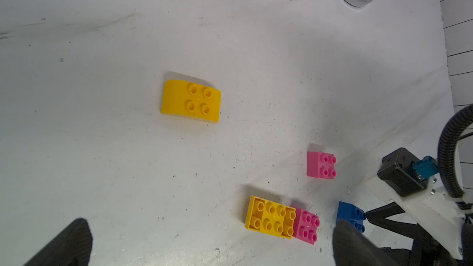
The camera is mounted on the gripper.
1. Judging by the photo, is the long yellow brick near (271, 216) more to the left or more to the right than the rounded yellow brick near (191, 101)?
Right.
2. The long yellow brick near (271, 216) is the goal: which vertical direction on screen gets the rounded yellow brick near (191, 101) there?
Down.
